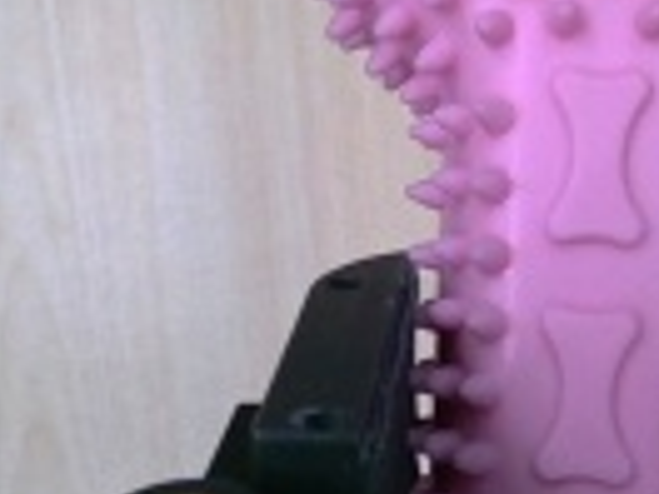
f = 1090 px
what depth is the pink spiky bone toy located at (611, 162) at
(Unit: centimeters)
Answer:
7.6cm
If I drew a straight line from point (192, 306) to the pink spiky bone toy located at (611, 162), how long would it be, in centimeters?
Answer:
22.7cm
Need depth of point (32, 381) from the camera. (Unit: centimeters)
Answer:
29.8cm
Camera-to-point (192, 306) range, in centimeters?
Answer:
29.5cm
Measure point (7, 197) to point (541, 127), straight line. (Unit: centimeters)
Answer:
25.3cm
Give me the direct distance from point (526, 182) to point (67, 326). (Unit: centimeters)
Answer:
23.8cm
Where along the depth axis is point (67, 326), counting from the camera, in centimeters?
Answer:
29.9cm
